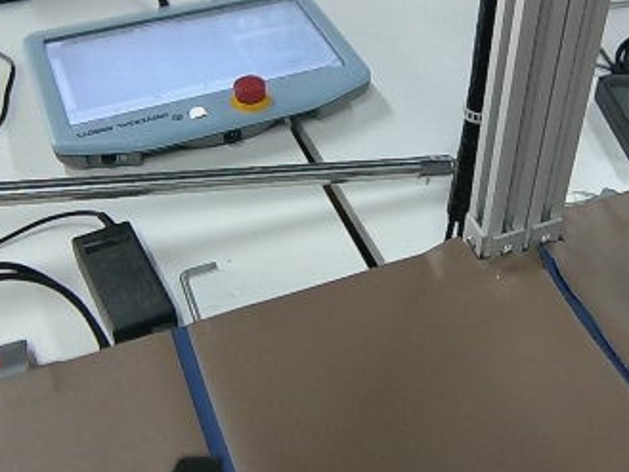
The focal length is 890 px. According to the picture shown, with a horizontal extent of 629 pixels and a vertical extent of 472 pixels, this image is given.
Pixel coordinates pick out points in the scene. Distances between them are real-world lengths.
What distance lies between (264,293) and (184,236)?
9.3 centimetres

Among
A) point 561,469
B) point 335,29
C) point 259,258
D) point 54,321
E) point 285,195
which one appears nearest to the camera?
point 561,469

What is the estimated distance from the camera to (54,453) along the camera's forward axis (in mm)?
521

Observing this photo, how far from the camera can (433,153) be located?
2.694ft

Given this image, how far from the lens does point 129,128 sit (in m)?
0.805

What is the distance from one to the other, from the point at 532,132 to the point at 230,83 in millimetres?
392

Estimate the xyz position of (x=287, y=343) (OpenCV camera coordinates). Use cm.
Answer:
(-1.6, 6.6, 56.9)

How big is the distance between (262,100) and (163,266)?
19.3 centimetres

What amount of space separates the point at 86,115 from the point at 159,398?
361 millimetres

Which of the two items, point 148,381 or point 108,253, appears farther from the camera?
point 108,253

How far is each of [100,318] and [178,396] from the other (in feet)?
0.500

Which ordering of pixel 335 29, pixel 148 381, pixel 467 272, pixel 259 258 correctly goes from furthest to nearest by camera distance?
1. pixel 335 29
2. pixel 259 258
3. pixel 467 272
4. pixel 148 381

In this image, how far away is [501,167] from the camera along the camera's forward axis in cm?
54.8

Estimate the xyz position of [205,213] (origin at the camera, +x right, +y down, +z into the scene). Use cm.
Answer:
(-9.0, -2.0, 76.5)

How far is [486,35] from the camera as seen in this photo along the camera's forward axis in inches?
20.20

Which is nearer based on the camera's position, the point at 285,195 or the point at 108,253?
the point at 108,253

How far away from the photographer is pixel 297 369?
0.555 m

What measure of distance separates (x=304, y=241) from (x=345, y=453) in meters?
0.254

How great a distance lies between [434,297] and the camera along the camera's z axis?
592 mm

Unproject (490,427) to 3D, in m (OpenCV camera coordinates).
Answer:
(0.103, 0.112, 0.523)

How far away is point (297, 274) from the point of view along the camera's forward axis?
71.2 centimetres

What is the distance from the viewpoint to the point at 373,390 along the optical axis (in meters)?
0.542

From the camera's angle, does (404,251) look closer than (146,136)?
Yes
